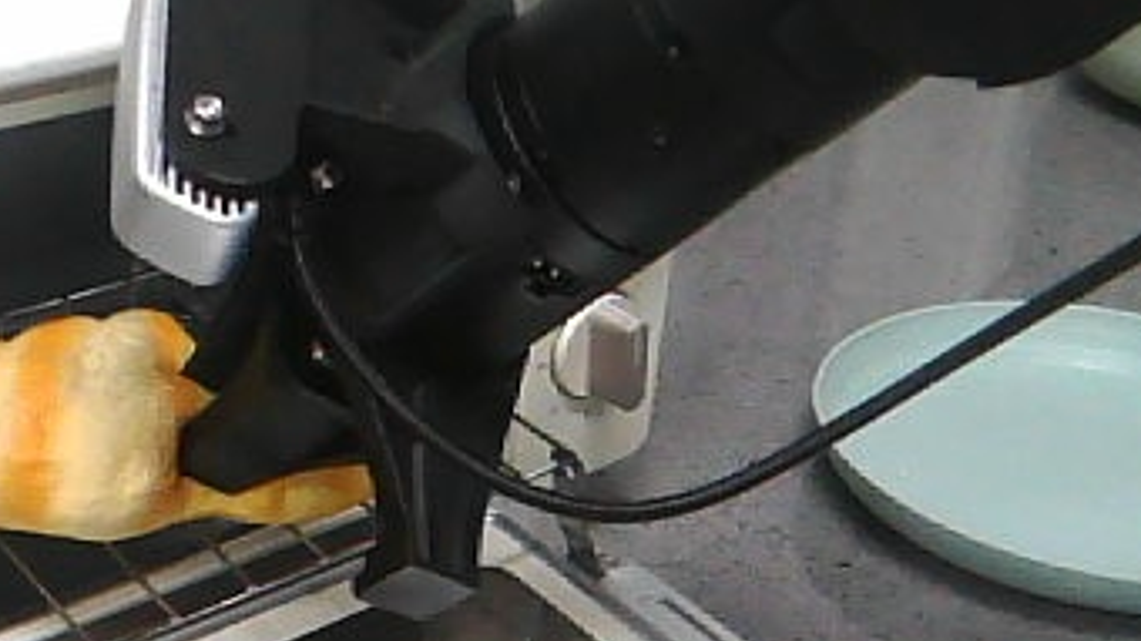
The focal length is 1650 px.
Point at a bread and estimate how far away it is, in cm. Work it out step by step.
Location: (45, 427)
Endpoints: (57, 321), (77, 538)
Apparent size = √((77 − 57)² + (538 − 321)²) = 218 px
Actual size ≈ 5.7 cm
Distance from the camera = focal length × actual size / apparent size = 1650 × 5.7 / 218 = 43.1 cm
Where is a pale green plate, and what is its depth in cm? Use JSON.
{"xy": [1129, 461], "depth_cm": 61.0}
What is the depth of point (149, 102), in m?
0.287
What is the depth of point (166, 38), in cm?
28.7
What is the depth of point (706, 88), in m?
0.293
